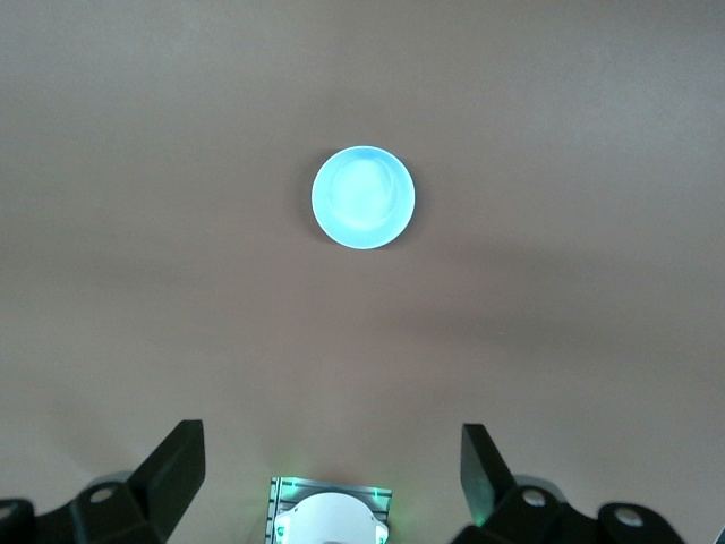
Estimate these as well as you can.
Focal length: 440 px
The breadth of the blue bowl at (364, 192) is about 12.1 cm.
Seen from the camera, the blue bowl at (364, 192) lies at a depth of 54.8 cm.
